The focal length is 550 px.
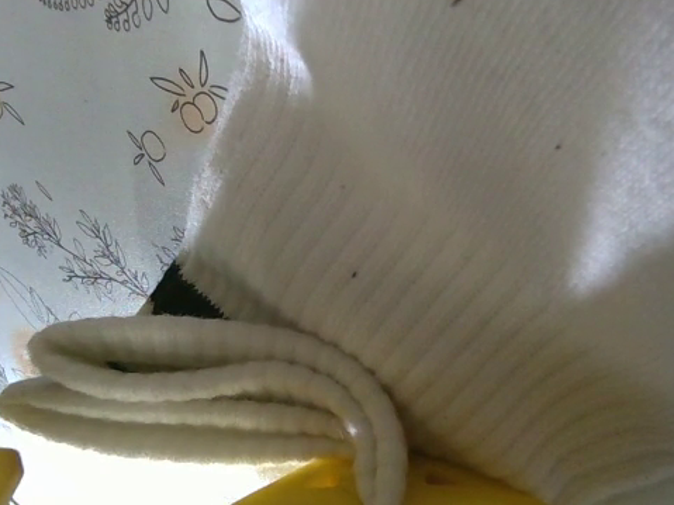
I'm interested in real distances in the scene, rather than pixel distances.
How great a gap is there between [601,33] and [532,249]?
0.025 metres

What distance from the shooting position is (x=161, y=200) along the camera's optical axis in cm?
10.5

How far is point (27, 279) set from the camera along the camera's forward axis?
15.3 centimetres

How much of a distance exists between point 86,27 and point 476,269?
7.8cm

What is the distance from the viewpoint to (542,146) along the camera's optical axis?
61 millimetres

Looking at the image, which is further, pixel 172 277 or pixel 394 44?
pixel 172 277

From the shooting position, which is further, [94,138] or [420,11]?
[94,138]

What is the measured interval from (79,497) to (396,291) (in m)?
0.189

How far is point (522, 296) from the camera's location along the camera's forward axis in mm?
66

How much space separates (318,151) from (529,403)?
0.140 feet

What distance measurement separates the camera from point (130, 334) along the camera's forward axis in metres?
0.083

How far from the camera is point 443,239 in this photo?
2.69 inches

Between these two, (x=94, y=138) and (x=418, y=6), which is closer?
(x=418, y=6)

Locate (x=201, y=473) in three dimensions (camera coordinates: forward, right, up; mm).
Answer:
(142, -35, -57)

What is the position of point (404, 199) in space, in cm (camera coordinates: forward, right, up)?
(6.9, 0.9, 0.7)

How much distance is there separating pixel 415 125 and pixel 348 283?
0.076 feet

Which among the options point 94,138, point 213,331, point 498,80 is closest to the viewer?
point 498,80

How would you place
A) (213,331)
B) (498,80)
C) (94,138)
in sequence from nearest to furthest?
(498,80) < (213,331) < (94,138)

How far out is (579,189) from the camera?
0.060 meters

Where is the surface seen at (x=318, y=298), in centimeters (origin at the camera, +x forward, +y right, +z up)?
(7.9, -0.3, -0.7)

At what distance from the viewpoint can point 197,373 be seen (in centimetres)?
8.1

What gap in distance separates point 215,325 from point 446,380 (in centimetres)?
3.5

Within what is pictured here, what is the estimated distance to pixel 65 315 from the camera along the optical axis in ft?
0.487
